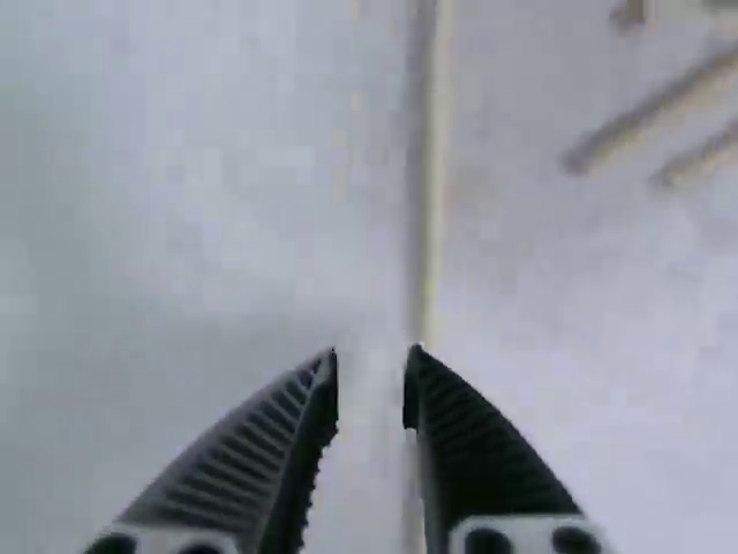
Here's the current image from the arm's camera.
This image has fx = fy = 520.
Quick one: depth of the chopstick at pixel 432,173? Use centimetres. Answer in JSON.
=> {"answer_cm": 13.6}
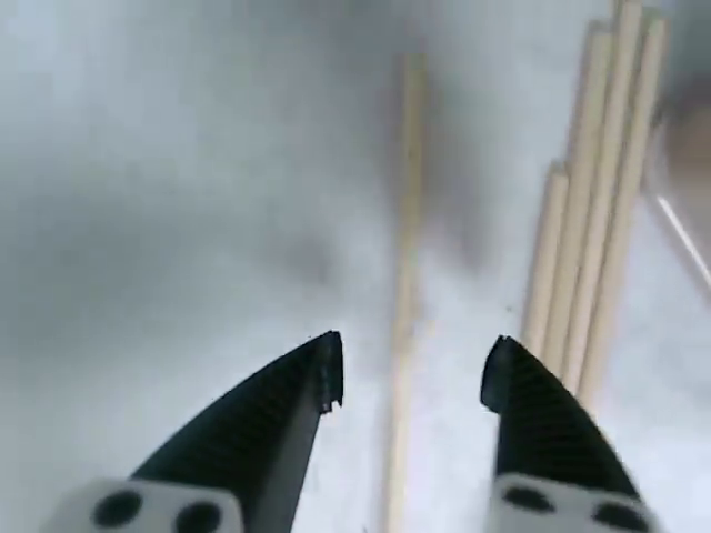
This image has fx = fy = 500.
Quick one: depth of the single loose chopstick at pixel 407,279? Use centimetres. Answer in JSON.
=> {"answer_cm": 16.5}
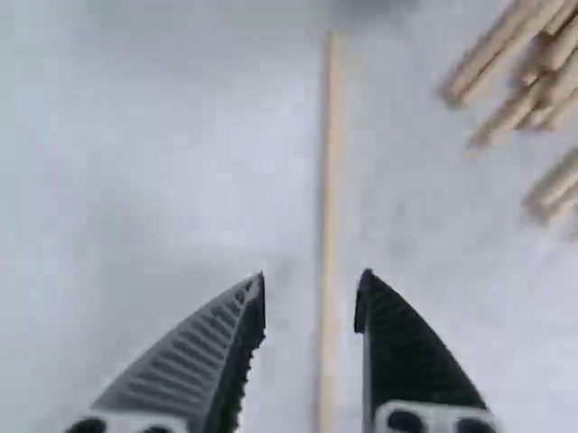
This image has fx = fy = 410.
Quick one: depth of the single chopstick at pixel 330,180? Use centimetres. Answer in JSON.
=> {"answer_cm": 17.1}
